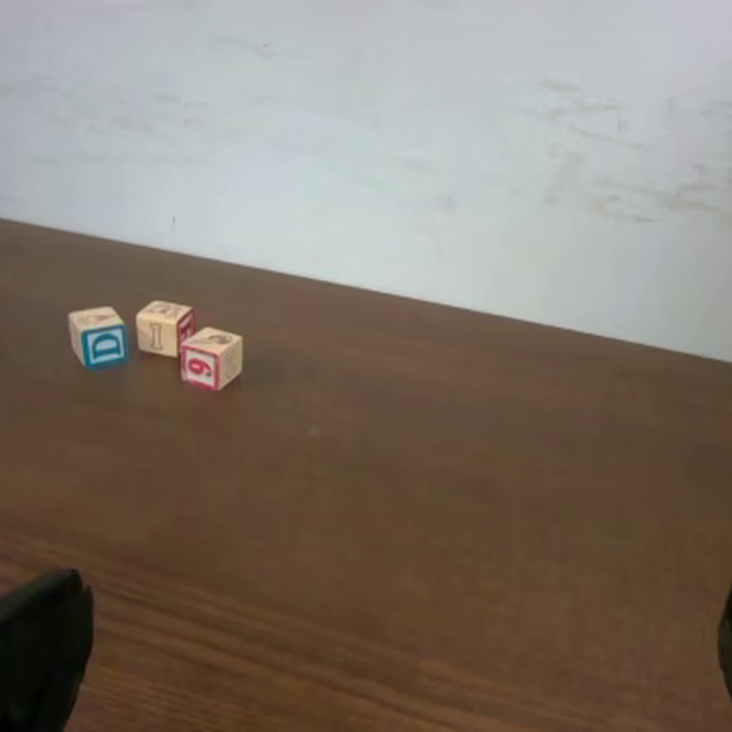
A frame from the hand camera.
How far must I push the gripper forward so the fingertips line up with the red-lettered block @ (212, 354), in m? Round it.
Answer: roughly 0.34 meters
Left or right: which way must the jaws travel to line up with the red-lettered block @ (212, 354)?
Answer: left
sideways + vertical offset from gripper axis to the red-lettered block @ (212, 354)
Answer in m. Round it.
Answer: 0.13 meters to the left / 0.11 meters down
